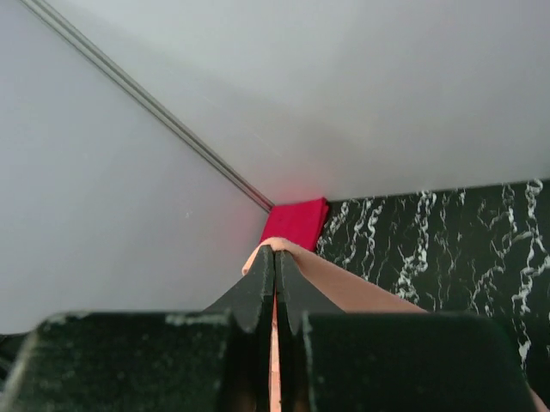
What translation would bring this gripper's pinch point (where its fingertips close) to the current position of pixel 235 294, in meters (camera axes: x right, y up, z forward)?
(-0.010, -0.004, -0.058)

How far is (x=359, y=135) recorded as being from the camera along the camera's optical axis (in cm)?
74.6

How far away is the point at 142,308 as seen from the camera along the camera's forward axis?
870 millimetres

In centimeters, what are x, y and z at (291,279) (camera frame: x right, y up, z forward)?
(0.4, -2.1, 10.3)

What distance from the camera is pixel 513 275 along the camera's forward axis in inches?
23.93

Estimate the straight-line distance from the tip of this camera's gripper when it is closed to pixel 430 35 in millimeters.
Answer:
514

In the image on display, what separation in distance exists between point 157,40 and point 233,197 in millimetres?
518

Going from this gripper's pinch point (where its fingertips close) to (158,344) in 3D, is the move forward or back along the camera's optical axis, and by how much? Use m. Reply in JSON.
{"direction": "back", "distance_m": 0.117}

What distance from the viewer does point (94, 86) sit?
82.5cm

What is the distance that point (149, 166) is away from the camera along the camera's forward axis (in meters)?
0.91

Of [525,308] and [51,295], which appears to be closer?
[525,308]

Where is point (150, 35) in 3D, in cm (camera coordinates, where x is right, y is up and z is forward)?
(-26.9, 36.8, 70.3)

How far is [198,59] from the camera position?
715 millimetres

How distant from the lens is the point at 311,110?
0.73 meters

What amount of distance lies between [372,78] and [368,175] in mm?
300

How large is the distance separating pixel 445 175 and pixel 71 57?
91.9cm

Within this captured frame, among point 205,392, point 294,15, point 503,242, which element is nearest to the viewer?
point 205,392

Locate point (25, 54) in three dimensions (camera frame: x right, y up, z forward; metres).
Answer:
(-0.559, 0.343, 0.735)

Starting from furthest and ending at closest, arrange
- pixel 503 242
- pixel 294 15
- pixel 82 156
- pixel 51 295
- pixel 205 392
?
pixel 82 156 > pixel 51 295 > pixel 503 242 > pixel 294 15 > pixel 205 392

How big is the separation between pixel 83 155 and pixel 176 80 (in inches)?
11.32

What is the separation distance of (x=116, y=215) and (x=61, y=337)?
0.90 meters

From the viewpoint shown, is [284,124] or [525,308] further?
[284,124]

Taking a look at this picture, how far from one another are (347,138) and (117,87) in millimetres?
603

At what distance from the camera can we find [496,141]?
63.4cm

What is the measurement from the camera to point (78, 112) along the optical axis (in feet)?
2.62

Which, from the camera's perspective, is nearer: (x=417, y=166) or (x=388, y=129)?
(x=388, y=129)

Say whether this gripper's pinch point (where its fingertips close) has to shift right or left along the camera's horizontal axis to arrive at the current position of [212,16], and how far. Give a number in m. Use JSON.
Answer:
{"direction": "left", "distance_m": 0.119}
